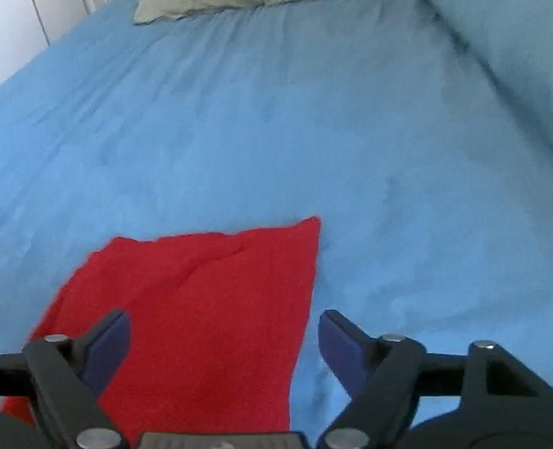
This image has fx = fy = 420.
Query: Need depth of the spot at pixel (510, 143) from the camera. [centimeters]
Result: It's about 47.2 cm away.
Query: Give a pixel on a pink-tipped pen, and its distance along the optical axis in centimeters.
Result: This photo doesn't show any pink-tipped pen.
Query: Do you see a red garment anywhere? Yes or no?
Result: Yes.
